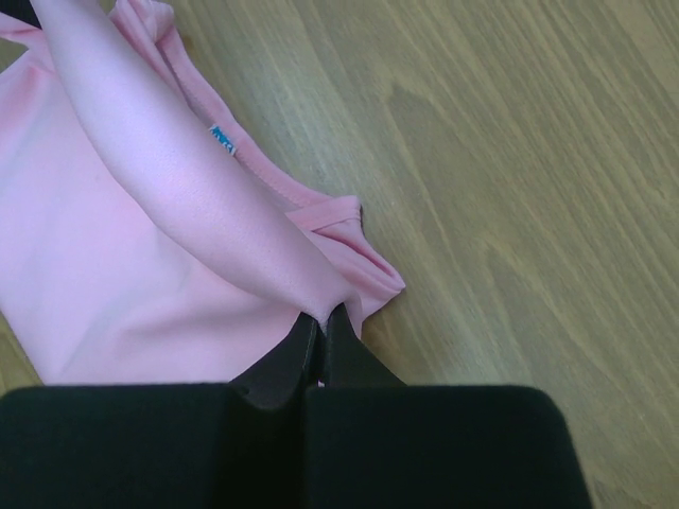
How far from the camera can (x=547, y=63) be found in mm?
233

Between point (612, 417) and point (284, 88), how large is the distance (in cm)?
25.7

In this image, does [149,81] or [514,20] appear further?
[514,20]

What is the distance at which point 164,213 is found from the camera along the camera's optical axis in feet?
0.44

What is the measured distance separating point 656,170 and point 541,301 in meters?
0.10

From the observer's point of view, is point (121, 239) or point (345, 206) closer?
point (121, 239)

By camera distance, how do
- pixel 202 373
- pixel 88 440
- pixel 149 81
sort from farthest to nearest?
pixel 202 373, pixel 149 81, pixel 88 440

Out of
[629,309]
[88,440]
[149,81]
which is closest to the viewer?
[88,440]

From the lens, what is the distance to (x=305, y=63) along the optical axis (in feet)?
0.81

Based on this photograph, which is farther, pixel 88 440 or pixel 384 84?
pixel 384 84

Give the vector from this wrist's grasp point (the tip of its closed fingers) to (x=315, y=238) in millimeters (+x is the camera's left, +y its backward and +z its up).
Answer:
(8, -73, 30)

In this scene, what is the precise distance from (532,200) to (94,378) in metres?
0.24

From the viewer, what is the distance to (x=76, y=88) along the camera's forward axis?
14.8cm

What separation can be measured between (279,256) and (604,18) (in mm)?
237

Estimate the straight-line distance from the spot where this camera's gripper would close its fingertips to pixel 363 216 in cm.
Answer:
9.8

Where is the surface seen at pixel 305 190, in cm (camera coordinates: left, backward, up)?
(2.1, -23.5, 3.7)

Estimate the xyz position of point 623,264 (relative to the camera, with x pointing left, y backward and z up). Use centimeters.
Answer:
(-15.1, -22.2, -0.4)

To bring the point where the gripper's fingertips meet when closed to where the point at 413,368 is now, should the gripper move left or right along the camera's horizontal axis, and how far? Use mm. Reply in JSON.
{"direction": "right", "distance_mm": 45}

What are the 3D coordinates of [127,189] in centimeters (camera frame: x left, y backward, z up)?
(7.4, -14.2, 2.3)

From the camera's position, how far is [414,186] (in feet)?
0.77

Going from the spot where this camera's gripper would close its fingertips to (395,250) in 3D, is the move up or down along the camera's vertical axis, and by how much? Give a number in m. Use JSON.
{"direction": "up", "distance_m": 0.023}

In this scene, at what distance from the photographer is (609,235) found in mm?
224

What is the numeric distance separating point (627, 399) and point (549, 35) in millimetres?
205

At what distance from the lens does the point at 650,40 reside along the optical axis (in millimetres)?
229

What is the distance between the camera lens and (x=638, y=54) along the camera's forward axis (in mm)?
229

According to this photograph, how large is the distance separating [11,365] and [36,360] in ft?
0.23

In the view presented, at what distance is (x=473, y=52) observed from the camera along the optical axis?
0.778 feet
